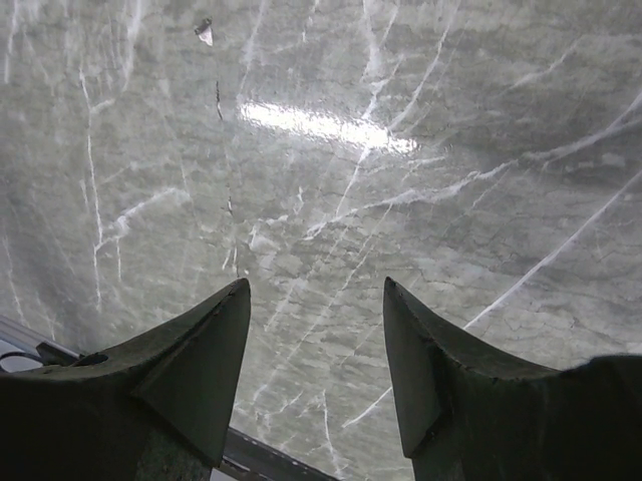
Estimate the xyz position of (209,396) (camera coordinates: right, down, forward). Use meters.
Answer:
(-0.030, 0.040, 0.099)

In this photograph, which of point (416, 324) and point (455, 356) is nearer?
point (455, 356)

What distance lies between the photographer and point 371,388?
0.309 metres

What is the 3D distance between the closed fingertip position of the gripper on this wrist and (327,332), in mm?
153

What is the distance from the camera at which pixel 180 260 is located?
0.321 m

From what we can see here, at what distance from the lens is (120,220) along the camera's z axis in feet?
1.071

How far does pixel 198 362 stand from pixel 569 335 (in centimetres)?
20.5

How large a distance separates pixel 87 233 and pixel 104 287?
0.068 metres

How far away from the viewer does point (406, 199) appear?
0.689ft

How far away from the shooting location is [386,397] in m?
0.307

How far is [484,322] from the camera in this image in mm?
232

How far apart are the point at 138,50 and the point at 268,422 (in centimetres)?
35.6

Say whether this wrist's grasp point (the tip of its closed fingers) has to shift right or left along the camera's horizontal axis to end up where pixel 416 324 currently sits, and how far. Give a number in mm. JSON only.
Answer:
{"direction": "right", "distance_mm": 27}

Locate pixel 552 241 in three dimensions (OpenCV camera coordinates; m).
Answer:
(0.109, 0.001, 0.190)

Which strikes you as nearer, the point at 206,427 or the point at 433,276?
the point at 206,427

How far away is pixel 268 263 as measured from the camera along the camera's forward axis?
0.919 ft

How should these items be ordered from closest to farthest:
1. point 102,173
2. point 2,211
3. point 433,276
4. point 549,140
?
1. point 549,140
2. point 433,276
3. point 102,173
4. point 2,211

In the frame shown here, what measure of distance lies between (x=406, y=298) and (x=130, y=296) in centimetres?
34.7

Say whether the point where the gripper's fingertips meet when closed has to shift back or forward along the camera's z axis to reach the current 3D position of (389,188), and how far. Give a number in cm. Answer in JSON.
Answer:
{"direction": "forward", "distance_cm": 6.2}

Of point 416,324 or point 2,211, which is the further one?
point 2,211

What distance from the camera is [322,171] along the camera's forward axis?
0.222m

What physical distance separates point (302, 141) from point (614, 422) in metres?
0.201

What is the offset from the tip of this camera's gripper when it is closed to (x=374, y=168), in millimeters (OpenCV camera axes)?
(29, -55, 59)

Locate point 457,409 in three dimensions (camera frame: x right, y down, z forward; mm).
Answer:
(20, 26, 60)

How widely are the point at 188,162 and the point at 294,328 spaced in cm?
14.5

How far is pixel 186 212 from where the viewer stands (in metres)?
0.287

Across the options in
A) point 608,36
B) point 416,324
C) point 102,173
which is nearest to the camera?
point 416,324
